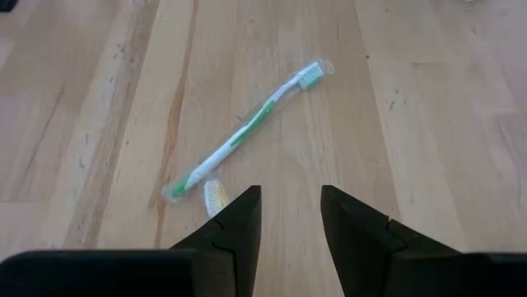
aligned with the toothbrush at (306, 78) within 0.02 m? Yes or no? no
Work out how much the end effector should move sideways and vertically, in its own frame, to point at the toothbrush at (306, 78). The gripper should go 29 mm to the right and 30 mm up.
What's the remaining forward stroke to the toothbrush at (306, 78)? About 169 mm, forward only.
